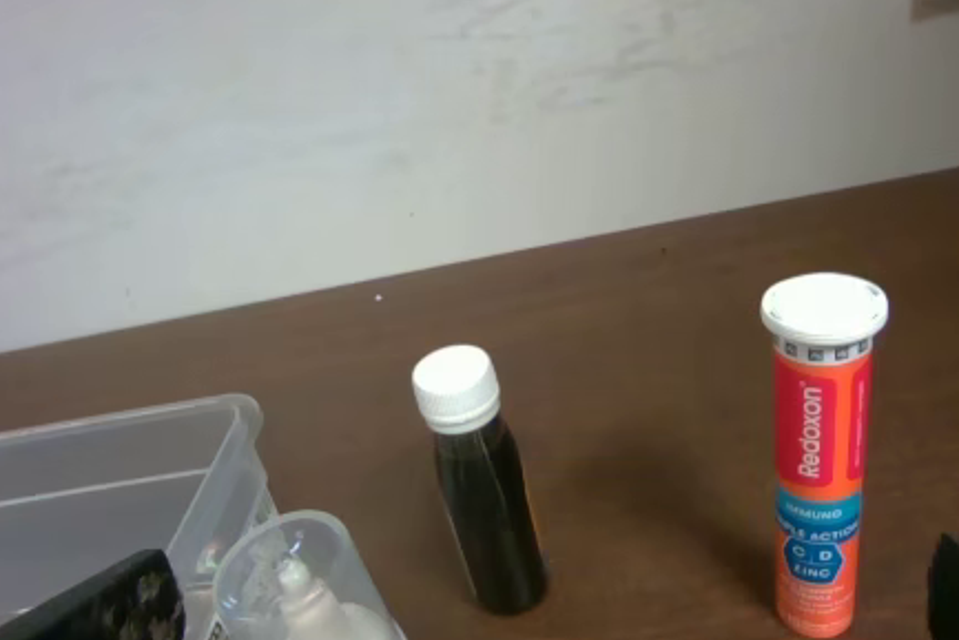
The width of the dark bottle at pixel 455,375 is three centimetres.
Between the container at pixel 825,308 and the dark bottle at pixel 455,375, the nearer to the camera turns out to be the container.
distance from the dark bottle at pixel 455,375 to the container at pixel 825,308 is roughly twelve centimetres
